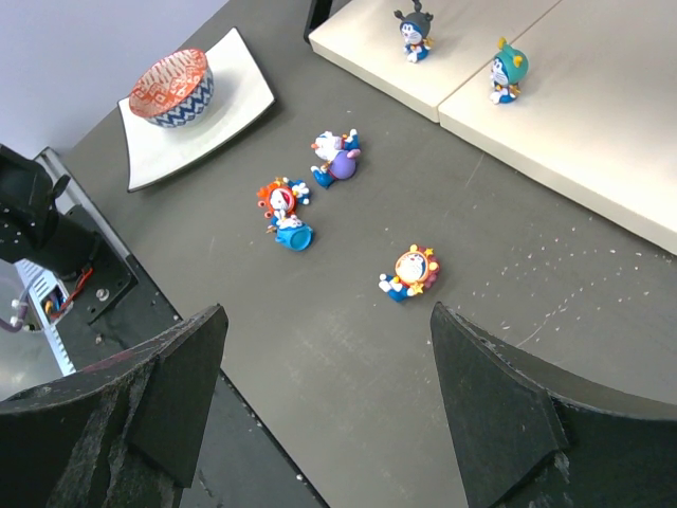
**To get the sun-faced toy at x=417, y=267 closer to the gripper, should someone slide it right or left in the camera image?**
left

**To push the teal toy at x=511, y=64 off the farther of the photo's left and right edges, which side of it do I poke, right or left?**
right

